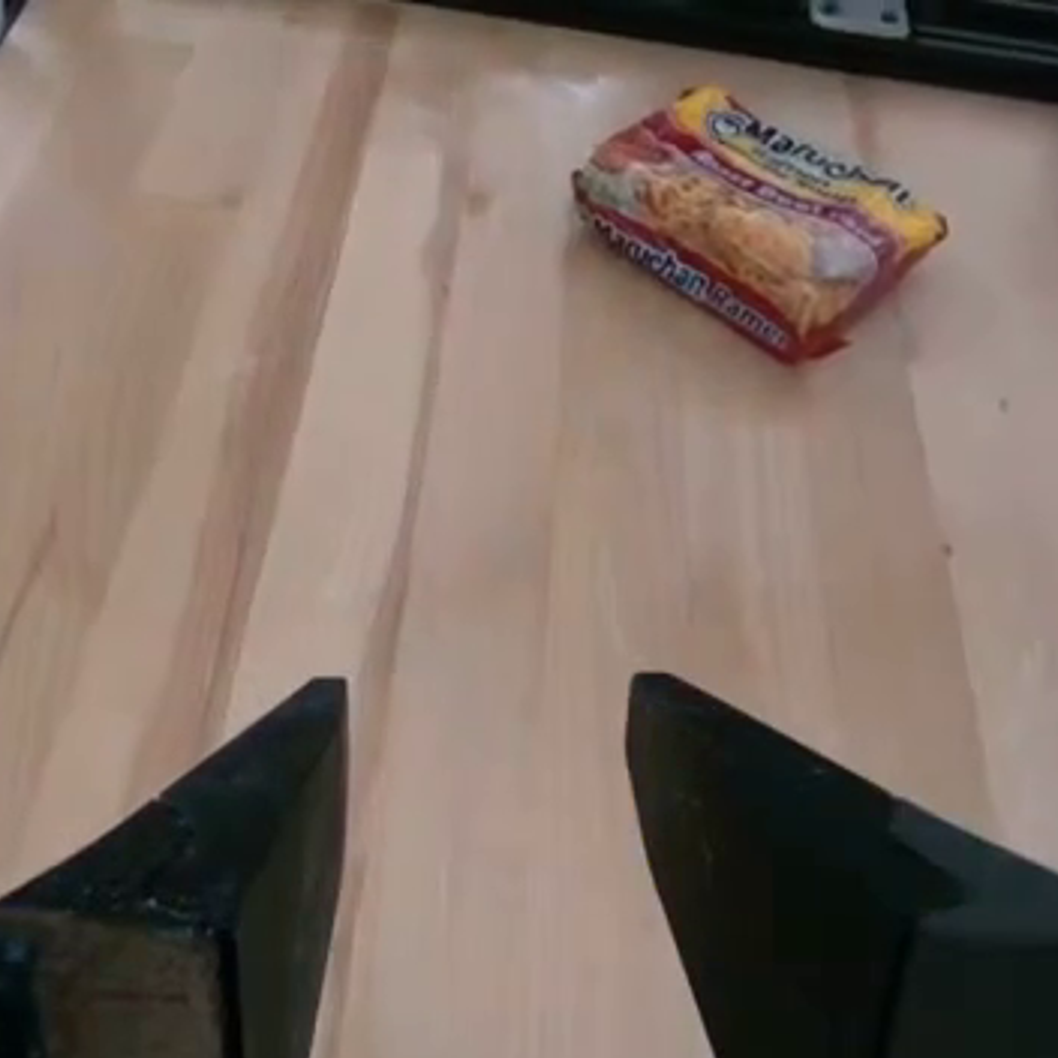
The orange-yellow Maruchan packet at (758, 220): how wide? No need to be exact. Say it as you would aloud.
One hundred twenty-two millimetres.
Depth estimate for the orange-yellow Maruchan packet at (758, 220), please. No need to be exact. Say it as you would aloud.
Three hundred seventy millimetres.
